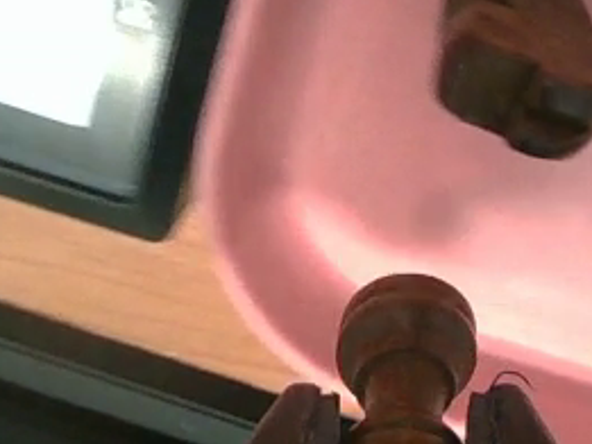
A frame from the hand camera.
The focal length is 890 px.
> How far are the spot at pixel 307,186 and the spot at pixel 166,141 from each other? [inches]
1 in
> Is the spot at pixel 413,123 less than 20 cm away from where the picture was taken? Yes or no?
Yes
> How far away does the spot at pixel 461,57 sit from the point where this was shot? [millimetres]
78 mm
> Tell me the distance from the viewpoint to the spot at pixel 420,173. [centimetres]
12 cm
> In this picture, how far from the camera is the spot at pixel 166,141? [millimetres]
111 mm
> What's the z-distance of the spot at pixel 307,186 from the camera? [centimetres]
12 cm
